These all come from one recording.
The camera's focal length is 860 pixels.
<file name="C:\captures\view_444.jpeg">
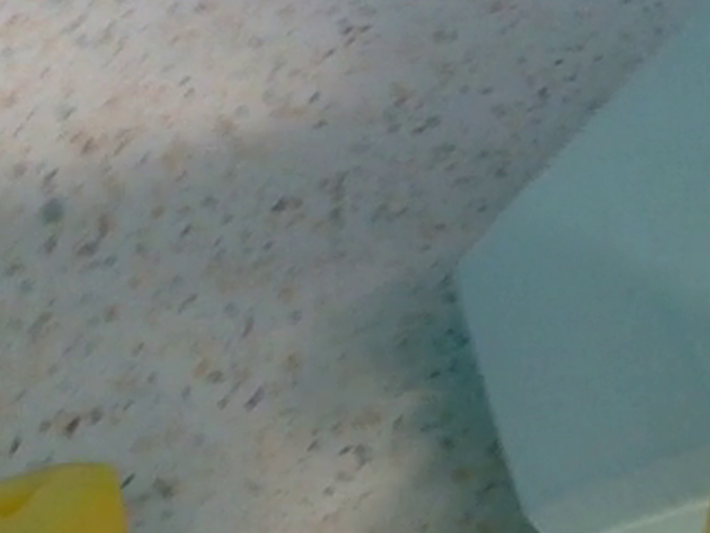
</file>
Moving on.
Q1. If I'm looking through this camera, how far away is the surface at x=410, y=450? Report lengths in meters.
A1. 0.167

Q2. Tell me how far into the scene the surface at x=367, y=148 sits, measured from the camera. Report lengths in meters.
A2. 0.183

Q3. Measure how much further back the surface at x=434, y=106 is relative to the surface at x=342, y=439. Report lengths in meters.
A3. 0.027

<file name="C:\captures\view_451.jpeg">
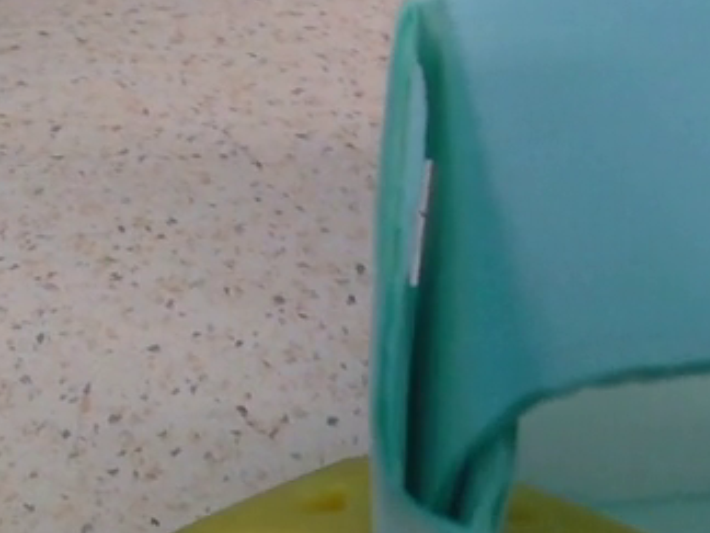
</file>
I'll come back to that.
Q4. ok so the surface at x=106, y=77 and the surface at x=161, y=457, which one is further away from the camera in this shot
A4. surface at x=106, y=77

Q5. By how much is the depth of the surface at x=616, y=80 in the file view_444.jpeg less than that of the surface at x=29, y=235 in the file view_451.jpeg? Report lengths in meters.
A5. 0.085

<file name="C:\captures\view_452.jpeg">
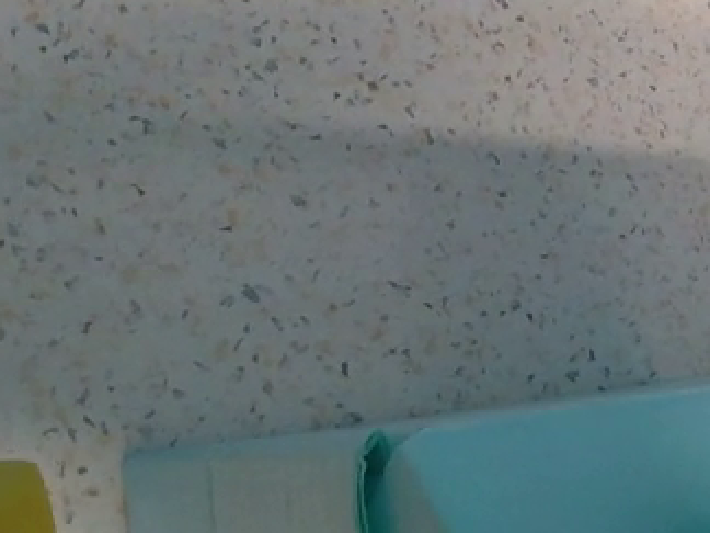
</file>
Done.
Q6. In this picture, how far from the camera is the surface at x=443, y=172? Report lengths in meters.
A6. 0.233

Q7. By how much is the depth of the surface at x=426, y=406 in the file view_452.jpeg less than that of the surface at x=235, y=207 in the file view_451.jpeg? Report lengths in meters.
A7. 0.074

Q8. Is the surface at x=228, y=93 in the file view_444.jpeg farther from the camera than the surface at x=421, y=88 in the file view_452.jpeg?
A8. No.

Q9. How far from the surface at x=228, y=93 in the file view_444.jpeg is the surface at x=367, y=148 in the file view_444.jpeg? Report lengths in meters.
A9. 0.031

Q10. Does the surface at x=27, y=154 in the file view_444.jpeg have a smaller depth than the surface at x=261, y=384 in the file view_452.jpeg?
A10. Yes.

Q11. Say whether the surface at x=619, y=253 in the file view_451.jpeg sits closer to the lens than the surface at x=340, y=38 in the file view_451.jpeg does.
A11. Yes.

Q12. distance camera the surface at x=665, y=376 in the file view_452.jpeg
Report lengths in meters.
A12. 0.258

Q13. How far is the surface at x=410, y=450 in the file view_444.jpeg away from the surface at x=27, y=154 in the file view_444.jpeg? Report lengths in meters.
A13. 0.092

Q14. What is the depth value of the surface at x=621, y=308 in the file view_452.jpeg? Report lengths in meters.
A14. 0.255

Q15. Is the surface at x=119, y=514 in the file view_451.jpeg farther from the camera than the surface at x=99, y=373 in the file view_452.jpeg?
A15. Yes.

